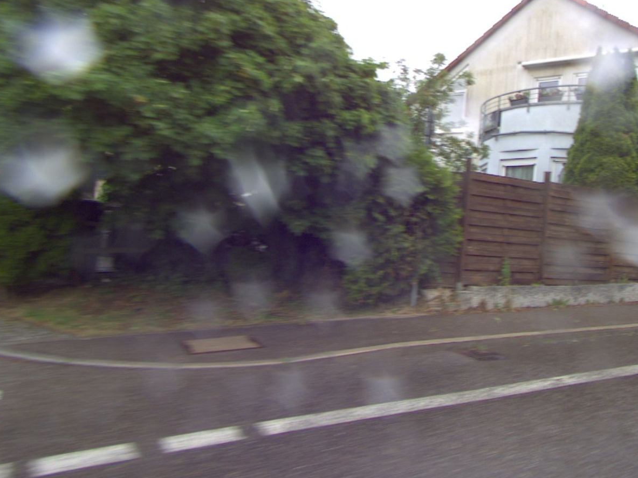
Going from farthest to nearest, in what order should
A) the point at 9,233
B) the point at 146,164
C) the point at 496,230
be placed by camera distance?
1. the point at 496,230
2. the point at 9,233
3. the point at 146,164

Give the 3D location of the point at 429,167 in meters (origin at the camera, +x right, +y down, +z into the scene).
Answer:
(1.65, -1.04, 7.90)

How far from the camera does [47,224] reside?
22.8 ft

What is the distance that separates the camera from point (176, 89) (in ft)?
18.1

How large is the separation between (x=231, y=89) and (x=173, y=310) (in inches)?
120

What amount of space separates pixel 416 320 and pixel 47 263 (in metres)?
5.13

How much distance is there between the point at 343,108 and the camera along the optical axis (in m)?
7.26

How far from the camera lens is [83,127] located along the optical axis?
18.1 feet

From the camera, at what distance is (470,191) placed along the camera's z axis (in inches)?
338

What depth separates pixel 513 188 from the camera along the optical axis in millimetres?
9026

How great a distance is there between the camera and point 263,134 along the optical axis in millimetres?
5943

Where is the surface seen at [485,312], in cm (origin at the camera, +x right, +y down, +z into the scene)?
(264, 113, 836)

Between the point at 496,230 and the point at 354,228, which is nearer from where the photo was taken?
the point at 354,228

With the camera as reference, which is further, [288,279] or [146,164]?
[288,279]

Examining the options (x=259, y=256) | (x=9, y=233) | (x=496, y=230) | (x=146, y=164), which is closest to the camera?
(x=146, y=164)

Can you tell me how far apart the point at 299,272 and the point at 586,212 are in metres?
5.65

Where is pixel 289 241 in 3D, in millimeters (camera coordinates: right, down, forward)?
(-461, 42, 8307)

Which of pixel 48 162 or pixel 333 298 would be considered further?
pixel 333 298

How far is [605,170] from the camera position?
9958mm

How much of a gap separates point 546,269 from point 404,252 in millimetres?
3329

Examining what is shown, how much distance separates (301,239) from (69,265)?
3446mm

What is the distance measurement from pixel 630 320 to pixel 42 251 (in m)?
8.58

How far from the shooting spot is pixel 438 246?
322 inches
